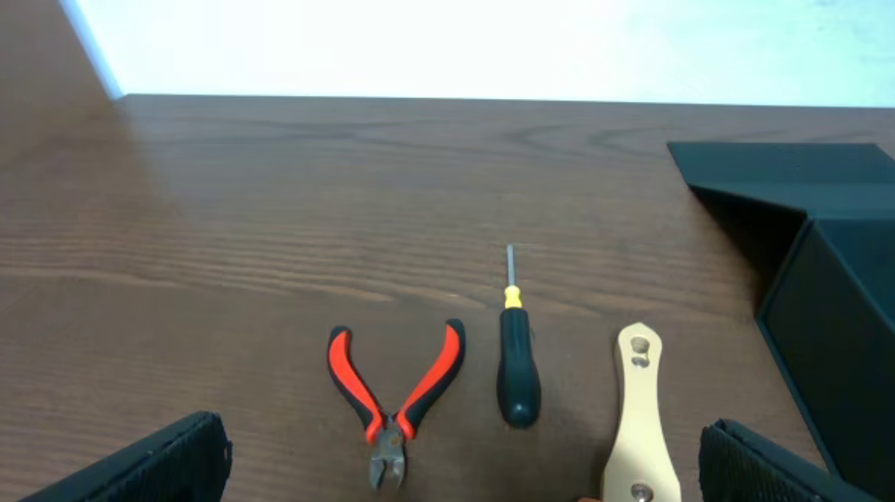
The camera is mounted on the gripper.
To bring the tool in line with the pliers, nudge it left.
Ignoring sideways offset, the pliers are ahead of the fingertips along the tool axis by 123 mm.
The red-and-black tool handle located at (444,368) is positioned to the gripper's left.
The estimated depth of the red-and-black tool handle located at (444,368) from the camera is 283 mm.
The horizontal offset in the image from the tool tip to the screwdriver is 28 mm right.
